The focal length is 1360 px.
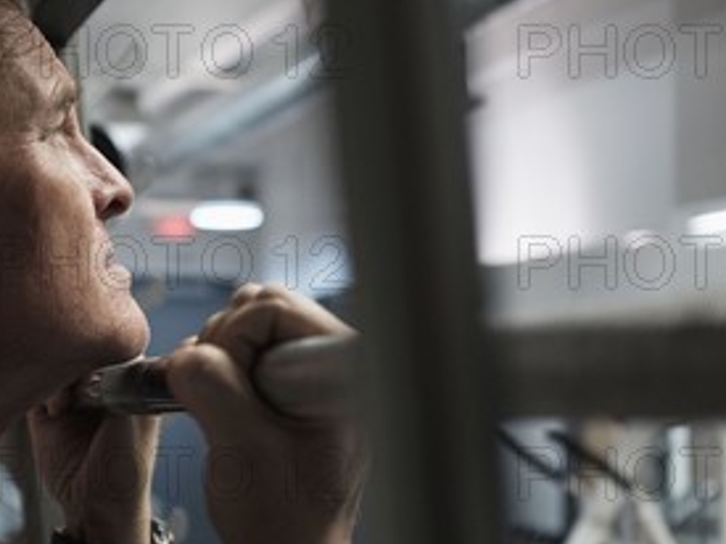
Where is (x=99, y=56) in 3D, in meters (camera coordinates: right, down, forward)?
(-0.51, -0.41, 2.60)

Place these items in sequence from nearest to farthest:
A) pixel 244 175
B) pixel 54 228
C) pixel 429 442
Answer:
1. pixel 429 442
2. pixel 54 228
3. pixel 244 175

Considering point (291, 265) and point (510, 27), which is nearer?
point (291, 265)

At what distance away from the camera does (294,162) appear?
903 centimetres

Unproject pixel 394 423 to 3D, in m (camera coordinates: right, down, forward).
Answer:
(0.01, 0.05, 0.41)

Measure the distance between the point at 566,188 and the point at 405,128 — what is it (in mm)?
6967

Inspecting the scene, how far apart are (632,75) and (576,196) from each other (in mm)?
665

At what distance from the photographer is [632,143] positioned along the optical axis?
273 inches

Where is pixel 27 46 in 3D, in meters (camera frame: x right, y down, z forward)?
(-0.23, -0.16, 0.93)

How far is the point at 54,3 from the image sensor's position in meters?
1.24

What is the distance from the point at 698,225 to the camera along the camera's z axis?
653 centimetres

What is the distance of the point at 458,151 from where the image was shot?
16.9 inches

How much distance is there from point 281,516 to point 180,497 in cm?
336

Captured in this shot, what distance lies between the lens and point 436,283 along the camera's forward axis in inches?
16.3

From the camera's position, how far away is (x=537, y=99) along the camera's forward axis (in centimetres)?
777

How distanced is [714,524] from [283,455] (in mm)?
4738

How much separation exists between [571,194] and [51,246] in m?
6.49

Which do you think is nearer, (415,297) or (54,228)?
(415,297)

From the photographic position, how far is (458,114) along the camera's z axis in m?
0.43

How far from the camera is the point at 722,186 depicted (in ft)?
21.1

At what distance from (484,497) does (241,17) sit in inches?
225

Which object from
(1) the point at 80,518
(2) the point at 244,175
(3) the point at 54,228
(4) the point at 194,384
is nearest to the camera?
(4) the point at 194,384

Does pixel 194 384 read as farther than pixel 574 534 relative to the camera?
No
